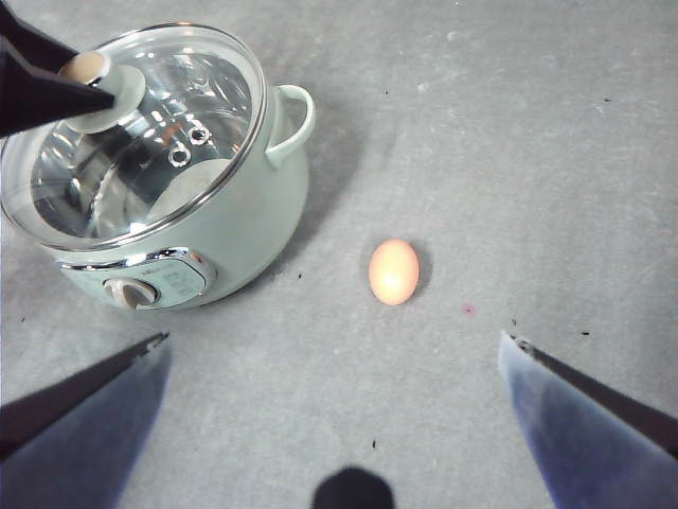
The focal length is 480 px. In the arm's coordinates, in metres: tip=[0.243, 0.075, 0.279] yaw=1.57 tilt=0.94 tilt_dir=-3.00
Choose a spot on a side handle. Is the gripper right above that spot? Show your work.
Side handle: at (291, 122)
Spot straight below the gripper: (414, 475)
Offset right in the image: about -0.077 m
Offset up in the image: about 0.261 m
Image right, in the arm's axes = (cos(yaw), sin(yaw)) = (cos(1.57), sin(1.57)) = (0.001, 1.000)
Image up, in the arm's axes = (-sin(yaw), cos(yaw)) = (-1.000, 0.001)
Move = offset right * image right + offset up * image up = -0.077 * (0.001, 1.000) + 0.261 * (-1.000, 0.001) = (-0.261, -0.077) m
New position = tip + move = (0.243, 0.075) + (-0.261, -0.077) = (-0.018, -0.002) m
Length of the move = sqrt((-0.261)^2 + (-0.077)^2) = 0.272 m
Lined up (within 0.02 m)? 0.272 >= 0.02, so no
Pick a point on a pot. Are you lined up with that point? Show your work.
Pot: at (254, 223)
Spot straight below the gripper: (414, 475)
Offset right in the image: about -0.112 m
Offset up in the image: about 0.180 m
Image right, in the arm's axes = (cos(yaw), sin(yaw)) = (cos(1.57), sin(1.57)) = (0.001, 1.000)
Image up, in the arm's axes = (-sin(yaw), cos(yaw)) = (-1.000, 0.001)
Move = offset right * image right + offset up * image up = -0.112 * (0.001, 1.000) + 0.180 * (-1.000, 0.001) = (-0.180, -0.112) m
New position = tip + move = (0.243, 0.075) + (-0.180, -0.112) = (0.063, -0.037) m
Length of the move = sqrt((-0.180)^2 + (-0.112)^2) = 0.212 m
Lined up (within 0.02 m)? 0.212 >= 0.02, so no
